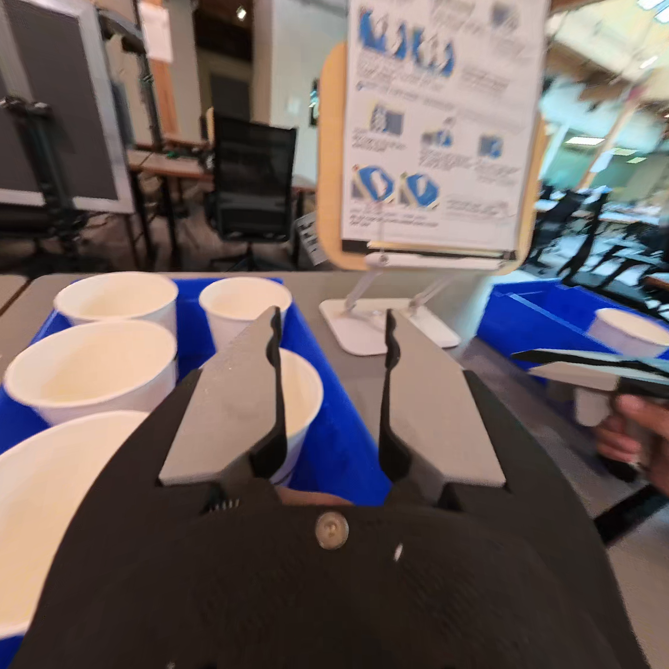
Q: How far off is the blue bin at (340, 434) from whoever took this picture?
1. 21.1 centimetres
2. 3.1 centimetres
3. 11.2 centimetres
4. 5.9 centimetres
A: 1
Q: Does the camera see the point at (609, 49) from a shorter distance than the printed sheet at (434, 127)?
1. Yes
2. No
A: 2
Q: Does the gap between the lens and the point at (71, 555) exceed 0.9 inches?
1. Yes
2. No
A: 1
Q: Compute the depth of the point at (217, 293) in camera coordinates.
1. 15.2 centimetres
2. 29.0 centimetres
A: 2
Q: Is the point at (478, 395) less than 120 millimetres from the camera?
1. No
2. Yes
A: 2
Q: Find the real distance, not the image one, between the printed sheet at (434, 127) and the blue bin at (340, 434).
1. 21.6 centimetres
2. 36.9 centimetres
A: 2
